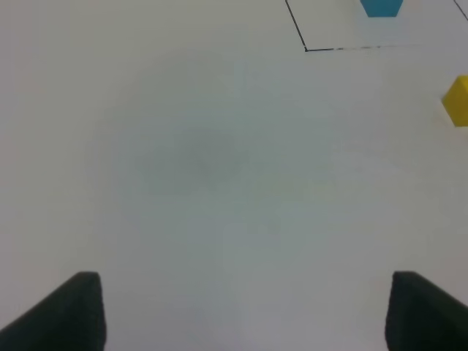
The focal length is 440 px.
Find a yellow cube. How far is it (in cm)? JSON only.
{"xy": [457, 101], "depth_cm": 46.7}
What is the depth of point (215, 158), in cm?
42.8
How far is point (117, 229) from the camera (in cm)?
37.8
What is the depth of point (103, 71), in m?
0.480
